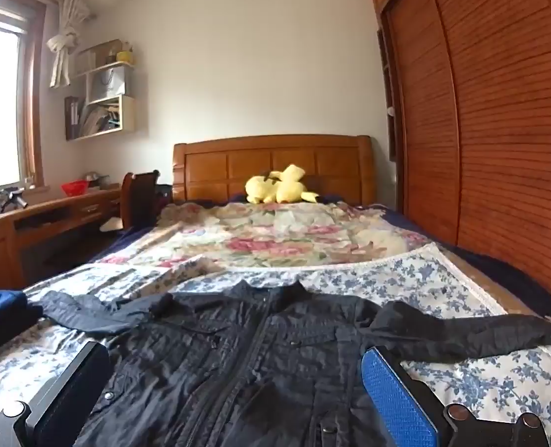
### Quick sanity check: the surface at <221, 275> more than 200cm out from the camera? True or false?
False

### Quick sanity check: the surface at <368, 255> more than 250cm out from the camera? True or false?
False

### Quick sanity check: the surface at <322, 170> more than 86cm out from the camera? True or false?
True

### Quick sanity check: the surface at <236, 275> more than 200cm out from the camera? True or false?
False

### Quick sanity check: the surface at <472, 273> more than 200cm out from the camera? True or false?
False

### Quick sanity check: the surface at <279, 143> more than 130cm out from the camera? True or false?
True

